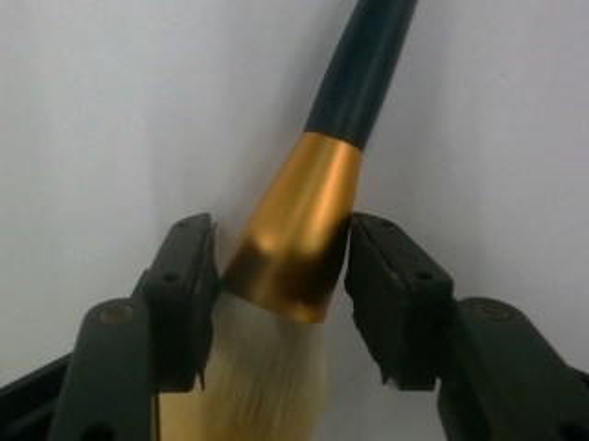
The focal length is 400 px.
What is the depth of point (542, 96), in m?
0.120
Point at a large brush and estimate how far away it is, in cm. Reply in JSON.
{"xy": [260, 399], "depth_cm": 8.0}
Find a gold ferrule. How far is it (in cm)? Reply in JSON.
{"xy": [282, 271], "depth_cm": 8.3}
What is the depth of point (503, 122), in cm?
12.0
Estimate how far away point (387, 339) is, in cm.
7.3
